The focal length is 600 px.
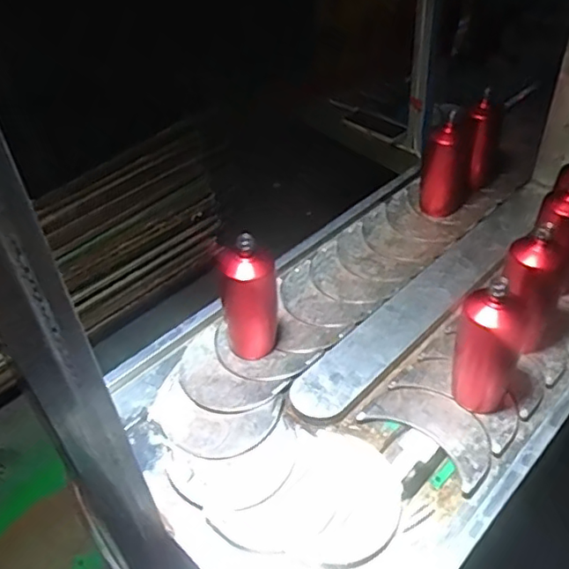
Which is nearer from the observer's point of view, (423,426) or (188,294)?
(423,426)

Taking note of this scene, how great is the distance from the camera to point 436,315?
0.965 metres

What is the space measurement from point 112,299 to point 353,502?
1136 millimetres

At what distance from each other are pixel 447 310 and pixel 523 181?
0.437 meters

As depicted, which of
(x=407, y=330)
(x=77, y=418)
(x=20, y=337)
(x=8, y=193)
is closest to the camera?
(x=8, y=193)

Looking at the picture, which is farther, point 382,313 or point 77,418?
point 382,313

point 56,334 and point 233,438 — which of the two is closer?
point 56,334

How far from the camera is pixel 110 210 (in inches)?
62.62

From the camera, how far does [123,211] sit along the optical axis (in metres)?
1.638

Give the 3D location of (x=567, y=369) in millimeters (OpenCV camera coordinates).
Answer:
(418, 125, 880)

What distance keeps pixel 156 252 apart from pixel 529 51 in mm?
1229

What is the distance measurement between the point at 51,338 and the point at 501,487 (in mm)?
564

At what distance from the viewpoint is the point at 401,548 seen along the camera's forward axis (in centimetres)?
69.4

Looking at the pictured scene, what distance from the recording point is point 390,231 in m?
1.150

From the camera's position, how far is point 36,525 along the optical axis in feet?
4.489

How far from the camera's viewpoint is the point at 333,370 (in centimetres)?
88.0

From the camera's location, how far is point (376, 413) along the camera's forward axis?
835 mm

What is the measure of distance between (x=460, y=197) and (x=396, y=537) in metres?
0.717

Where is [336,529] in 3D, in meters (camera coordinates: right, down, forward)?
(0.062, 0.293, 0.714)

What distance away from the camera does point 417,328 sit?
0.945 meters

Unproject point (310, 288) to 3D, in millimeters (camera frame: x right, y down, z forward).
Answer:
(45, 7, 1038)

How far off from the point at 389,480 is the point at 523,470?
0.544 feet

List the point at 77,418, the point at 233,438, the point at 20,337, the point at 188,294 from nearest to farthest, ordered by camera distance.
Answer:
the point at 20,337 → the point at 77,418 → the point at 233,438 → the point at 188,294
